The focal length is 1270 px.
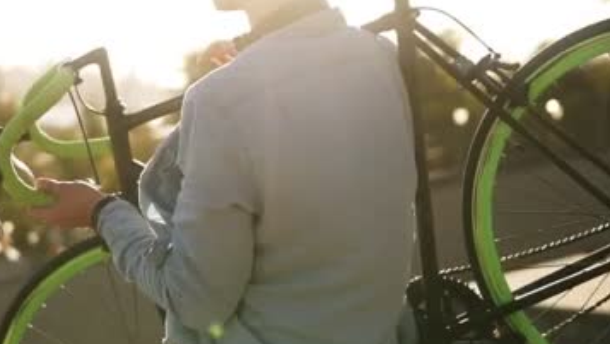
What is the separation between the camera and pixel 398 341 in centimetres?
239

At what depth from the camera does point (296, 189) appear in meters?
2.03

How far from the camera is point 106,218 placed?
2270mm

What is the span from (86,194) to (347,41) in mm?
612

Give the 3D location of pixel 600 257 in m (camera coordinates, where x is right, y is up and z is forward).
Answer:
(0.63, -0.18, 2.75)

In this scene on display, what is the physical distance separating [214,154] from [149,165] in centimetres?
35

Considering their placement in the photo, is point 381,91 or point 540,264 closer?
point 381,91

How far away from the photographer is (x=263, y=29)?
2.09 meters

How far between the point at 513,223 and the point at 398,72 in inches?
31.0

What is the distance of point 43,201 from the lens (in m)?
2.71

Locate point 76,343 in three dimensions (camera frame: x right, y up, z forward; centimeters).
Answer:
(-60, -45, 331)

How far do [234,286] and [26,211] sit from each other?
29.6 inches

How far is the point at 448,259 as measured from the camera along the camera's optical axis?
9.83ft

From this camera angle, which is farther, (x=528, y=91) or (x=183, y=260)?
(x=528, y=91)

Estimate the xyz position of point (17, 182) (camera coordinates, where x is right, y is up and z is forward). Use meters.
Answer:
(-0.64, -0.02, 2.80)

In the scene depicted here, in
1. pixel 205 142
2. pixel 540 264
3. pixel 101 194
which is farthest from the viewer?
pixel 540 264

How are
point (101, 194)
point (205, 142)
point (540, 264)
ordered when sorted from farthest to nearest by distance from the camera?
1. point (540, 264)
2. point (101, 194)
3. point (205, 142)

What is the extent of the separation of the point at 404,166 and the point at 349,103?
165 millimetres

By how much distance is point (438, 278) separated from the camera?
269 centimetres

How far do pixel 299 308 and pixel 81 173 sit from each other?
4985 centimetres

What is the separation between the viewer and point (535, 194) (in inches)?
117

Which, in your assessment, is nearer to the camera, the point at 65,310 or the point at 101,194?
the point at 101,194

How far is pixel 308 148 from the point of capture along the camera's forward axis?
2.02 meters
